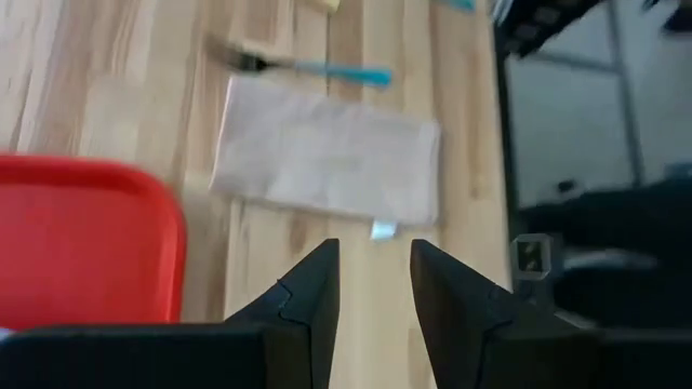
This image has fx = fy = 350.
Estimate the camera's range to the beige napkin at (318,152). [centimeters] Just the number.
Answer: 37.2
Could you estimate how far the red tray at (92,226) is from the camera, in centimeters? Just the number.
Answer: 29.7
Can u tell how long the beige napkin at (318,152) is
[centimeters] Just the number.
Answer: 24.1
